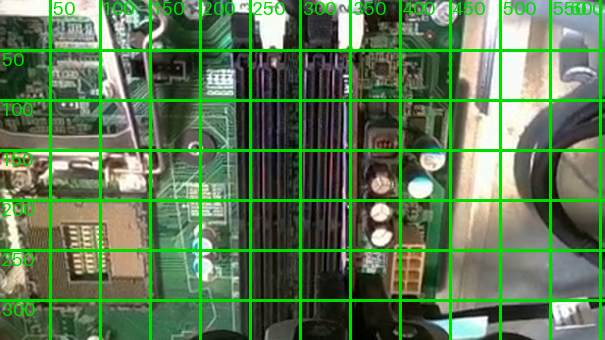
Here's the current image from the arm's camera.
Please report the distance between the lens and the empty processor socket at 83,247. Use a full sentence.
From where the picture was taken, the empty processor socket at 83,247 is about 19.0cm away.

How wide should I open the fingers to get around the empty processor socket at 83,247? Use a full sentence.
Measured across, the empty processor socket at 83,247 comes to 4.0cm.

